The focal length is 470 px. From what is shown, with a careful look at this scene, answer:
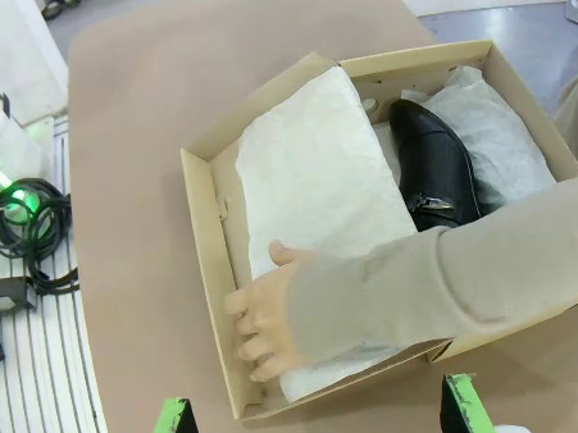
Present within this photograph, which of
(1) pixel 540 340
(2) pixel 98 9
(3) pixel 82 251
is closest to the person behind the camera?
(1) pixel 540 340

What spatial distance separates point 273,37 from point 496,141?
16.21 inches

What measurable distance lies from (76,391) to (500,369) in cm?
53.5

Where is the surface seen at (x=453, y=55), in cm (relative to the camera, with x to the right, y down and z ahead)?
(18.0, -18.2, 48.0)

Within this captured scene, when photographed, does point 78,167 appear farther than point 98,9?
No

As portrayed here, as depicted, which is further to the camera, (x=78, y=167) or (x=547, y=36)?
(x=547, y=36)

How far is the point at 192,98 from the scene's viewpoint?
68.0 cm

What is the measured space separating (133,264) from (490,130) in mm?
442

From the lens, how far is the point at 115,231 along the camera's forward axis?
594mm

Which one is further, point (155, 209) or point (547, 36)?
point (547, 36)

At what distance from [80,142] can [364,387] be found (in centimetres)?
56.8

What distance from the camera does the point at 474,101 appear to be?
461 millimetres

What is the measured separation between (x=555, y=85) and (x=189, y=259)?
5.305 ft

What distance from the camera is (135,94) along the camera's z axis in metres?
0.72

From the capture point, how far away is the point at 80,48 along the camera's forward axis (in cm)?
84.7

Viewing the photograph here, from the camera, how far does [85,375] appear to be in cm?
58.0

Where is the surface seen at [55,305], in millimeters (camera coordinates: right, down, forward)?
(-357, 130, 646)

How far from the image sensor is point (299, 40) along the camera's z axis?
690 millimetres

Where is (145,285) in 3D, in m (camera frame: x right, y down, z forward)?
(-0.174, 0.081, 0.544)

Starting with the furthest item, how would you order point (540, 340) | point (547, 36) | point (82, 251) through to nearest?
point (547, 36), point (82, 251), point (540, 340)

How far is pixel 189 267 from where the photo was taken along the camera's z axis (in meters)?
0.54

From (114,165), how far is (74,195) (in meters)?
0.07

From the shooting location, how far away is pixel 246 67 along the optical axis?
2.253 feet
